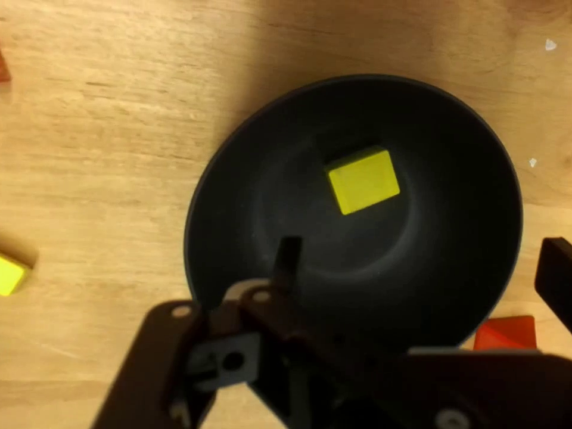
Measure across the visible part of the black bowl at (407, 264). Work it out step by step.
True size ≈ 15.7 cm
Edge pixels: (206, 171), (519, 239)
Apparent size = √((519 − 206)² + (239 − 171)²) = 320 px
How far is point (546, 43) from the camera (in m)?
0.26
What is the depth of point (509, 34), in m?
0.26
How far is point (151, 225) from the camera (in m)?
0.26
